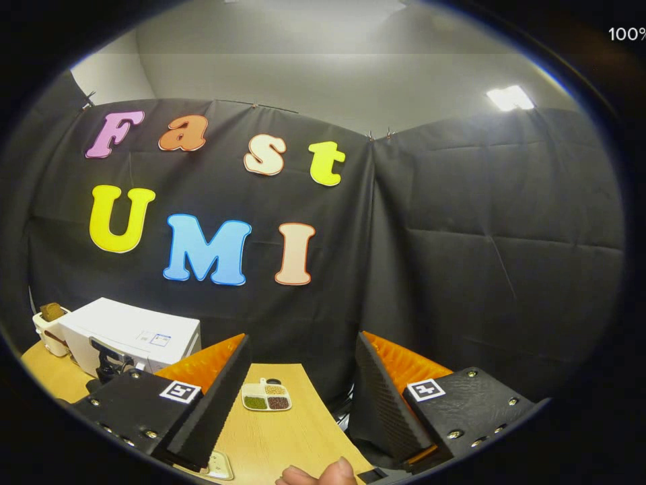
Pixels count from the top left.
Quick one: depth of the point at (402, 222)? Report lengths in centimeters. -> 90.6
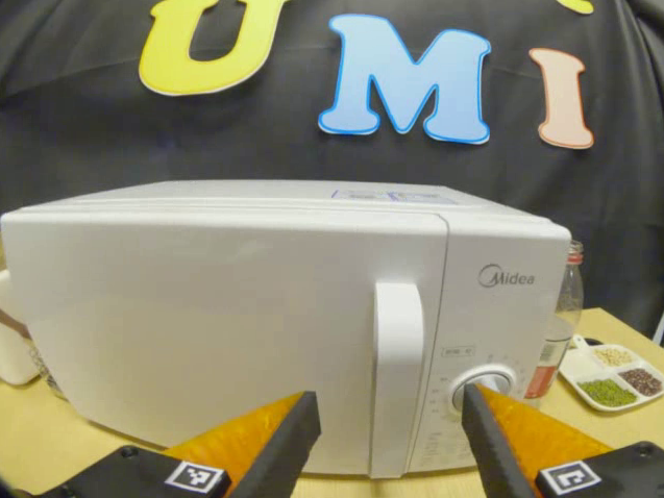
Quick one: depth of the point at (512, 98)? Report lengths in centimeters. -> 60.9
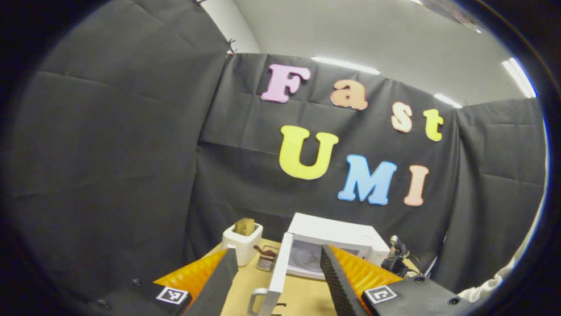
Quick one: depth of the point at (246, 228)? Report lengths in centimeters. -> 74.4
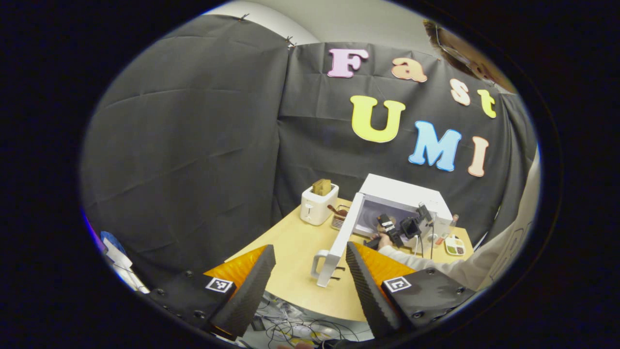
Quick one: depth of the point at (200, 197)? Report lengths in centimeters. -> 66.2
